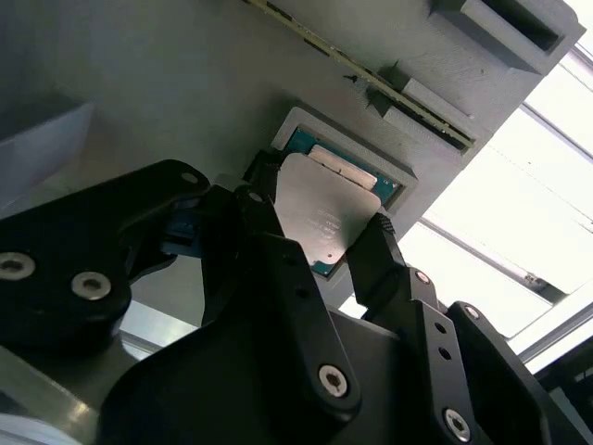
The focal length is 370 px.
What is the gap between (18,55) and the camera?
0.134 meters

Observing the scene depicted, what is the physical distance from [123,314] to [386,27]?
12.1cm

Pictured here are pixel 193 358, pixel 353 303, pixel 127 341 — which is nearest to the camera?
pixel 193 358

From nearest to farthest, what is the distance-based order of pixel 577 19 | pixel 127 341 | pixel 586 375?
pixel 577 19 → pixel 127 341 → pixel 586 375

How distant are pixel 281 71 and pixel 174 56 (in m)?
0.039

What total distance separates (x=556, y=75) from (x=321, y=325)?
0.138 m

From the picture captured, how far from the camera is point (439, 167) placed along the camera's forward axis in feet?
0.491

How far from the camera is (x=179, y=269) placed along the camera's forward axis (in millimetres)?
182

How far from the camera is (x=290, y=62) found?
132 millimetres

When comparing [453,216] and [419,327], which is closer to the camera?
[419,327]

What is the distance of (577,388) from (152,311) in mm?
1332

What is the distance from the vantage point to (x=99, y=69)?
136 mm

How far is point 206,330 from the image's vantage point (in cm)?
7.3

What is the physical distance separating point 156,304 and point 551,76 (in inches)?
8.18

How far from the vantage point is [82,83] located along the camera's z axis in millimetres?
139

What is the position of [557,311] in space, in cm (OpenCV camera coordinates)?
(14.3, 5.0, 19.8)

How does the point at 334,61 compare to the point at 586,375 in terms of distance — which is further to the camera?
the point at 586,375

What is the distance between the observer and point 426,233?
0.573ft

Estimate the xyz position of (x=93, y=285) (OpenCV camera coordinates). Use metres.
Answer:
(-0.035, 0.011, 0.064)

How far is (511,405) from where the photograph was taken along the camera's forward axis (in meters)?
0.090

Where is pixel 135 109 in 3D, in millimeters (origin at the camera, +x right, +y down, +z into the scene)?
(-62, -43, 143)

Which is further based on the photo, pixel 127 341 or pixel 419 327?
pixel 127 341

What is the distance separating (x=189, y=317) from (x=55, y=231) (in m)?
0.140
